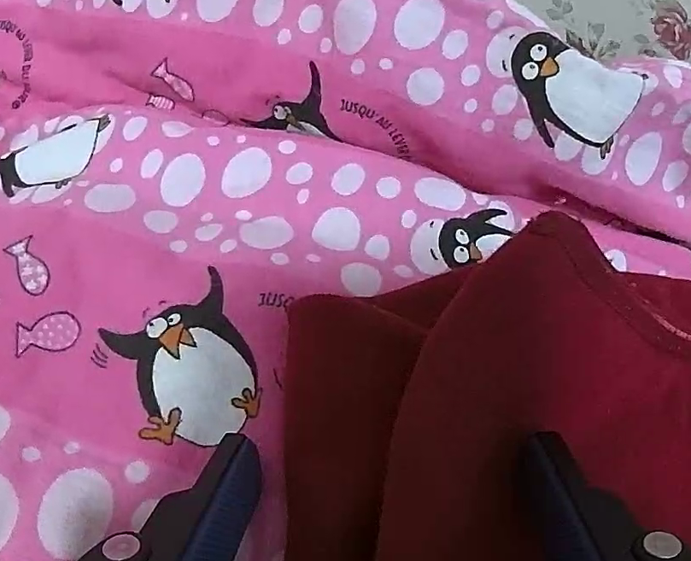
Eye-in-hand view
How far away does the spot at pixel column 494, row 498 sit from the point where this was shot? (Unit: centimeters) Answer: 10.1 cm
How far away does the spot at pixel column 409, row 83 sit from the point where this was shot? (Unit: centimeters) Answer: 18.6 cm
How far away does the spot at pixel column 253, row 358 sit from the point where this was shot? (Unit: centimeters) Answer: 14.3 cm
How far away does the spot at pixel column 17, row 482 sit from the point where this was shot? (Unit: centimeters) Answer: 10.6 cm
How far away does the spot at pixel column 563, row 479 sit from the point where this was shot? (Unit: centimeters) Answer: 8.7 cm
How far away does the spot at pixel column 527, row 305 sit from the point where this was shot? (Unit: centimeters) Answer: 11.9 cm
